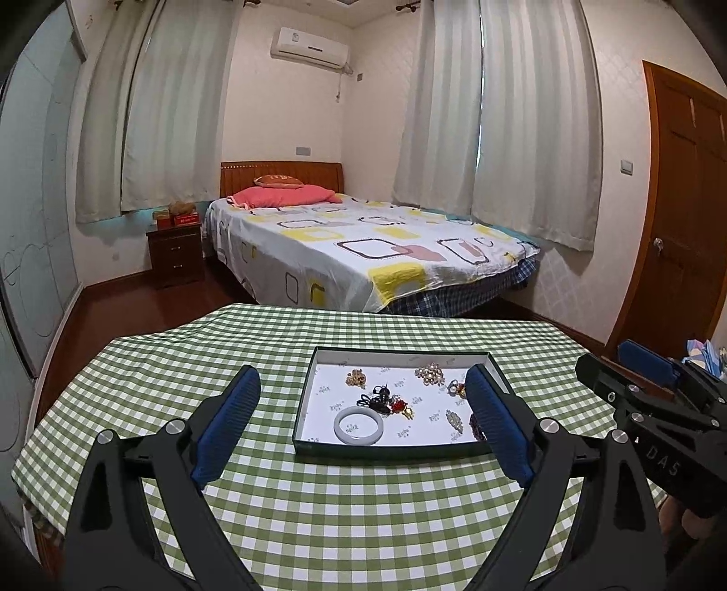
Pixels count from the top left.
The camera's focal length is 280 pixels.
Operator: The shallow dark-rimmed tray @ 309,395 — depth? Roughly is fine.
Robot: ~0.4 m
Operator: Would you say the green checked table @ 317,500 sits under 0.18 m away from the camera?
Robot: No
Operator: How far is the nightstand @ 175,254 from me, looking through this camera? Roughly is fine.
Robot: ~1.8 m
